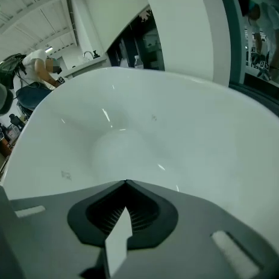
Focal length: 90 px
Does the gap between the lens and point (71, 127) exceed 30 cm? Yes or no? yes
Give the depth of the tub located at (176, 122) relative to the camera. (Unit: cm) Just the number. 34.4
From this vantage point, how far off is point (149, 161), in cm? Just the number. 55.1
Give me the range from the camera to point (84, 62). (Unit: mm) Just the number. 679
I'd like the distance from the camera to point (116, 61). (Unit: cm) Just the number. 135.1
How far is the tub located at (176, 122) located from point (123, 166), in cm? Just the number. 42.3
